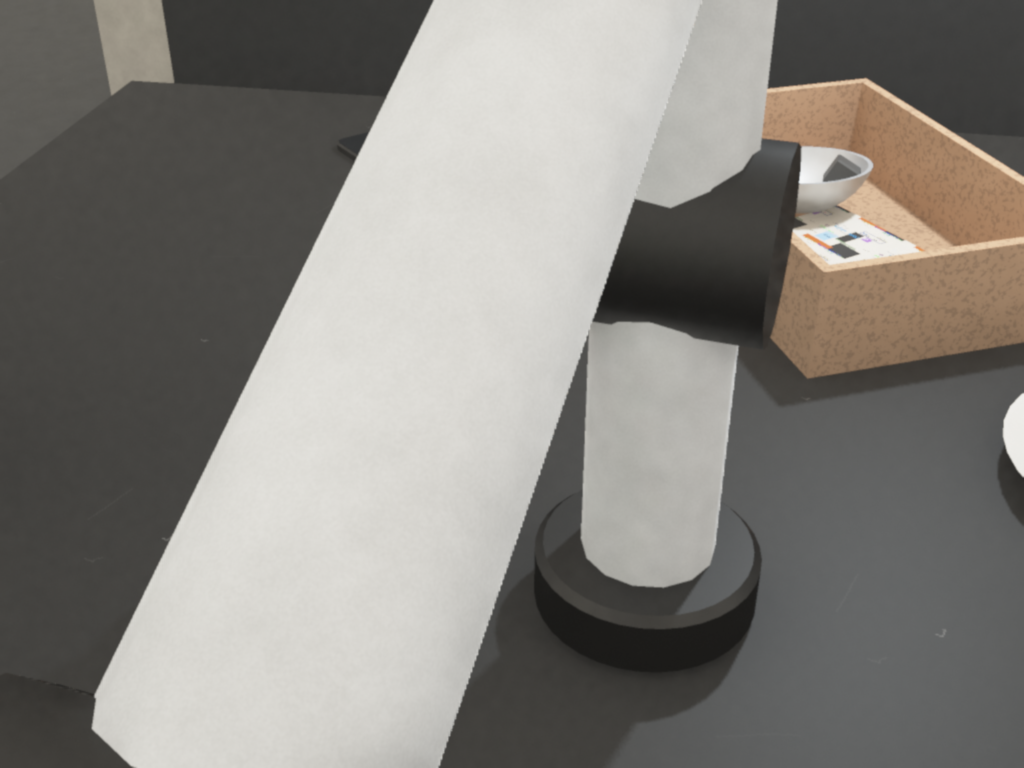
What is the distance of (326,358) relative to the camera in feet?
0.749

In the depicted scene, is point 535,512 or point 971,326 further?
point 971,326

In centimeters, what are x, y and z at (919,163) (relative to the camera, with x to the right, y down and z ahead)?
(31.6, -17.1, 94.5)

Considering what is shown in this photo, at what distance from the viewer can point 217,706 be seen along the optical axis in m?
0.196

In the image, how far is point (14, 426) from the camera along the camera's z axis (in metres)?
0.723

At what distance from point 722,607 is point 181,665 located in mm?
380

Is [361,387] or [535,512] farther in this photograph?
[535,512]

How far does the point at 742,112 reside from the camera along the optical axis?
438mm

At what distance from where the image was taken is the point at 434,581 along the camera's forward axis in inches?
8.51

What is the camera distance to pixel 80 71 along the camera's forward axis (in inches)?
126.26

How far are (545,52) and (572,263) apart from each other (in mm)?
48

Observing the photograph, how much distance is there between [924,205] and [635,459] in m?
0.534

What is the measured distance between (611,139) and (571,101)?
0.013 metres

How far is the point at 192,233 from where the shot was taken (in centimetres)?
94.1

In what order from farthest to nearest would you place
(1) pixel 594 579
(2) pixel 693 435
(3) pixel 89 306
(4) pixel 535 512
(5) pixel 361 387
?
(3) pixel 89 306, (4) pixel 535 512, (1) pixel 594 579, (2) pixel 693 435, (5) pixel 361 387

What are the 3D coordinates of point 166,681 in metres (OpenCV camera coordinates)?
(-0.057, 0.049, 0.200)

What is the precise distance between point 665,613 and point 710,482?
2.43 inches

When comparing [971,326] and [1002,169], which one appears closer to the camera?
[971,326]

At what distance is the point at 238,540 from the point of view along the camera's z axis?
8.31 inches

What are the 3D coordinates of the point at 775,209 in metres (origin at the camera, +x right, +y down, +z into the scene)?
(0.095, -0.063, 0.442)

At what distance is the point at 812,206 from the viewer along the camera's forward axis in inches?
34.72

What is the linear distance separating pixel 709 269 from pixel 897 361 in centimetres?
37.3

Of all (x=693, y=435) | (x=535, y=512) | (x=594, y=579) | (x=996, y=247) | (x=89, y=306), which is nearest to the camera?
(x=693, y=435)
